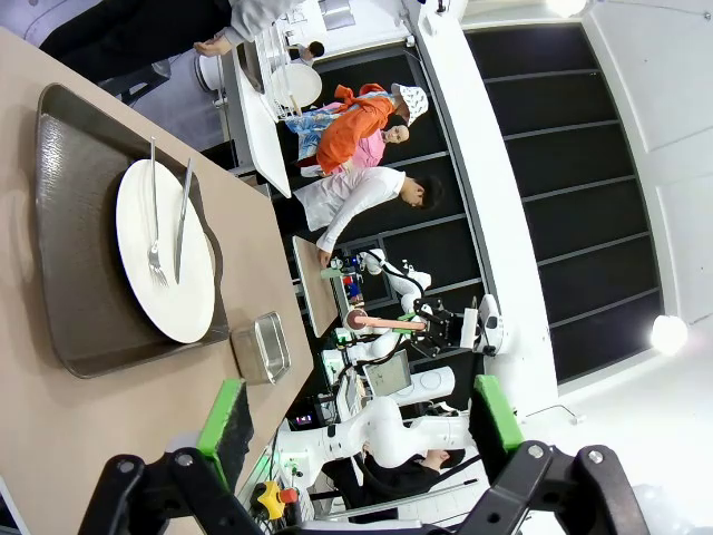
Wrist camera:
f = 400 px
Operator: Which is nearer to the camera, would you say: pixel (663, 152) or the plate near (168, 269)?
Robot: The plate near (168, 269) is nearer the lens.
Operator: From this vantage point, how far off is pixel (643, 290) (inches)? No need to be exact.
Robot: The depth is 176 in.
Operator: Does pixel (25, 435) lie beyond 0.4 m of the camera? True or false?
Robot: False.
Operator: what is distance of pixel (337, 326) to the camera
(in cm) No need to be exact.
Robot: 324 cm from the camera.
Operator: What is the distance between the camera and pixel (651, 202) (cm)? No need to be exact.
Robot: 425 cm from the camera.
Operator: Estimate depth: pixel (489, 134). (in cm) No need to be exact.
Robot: Roughly 449 cm.
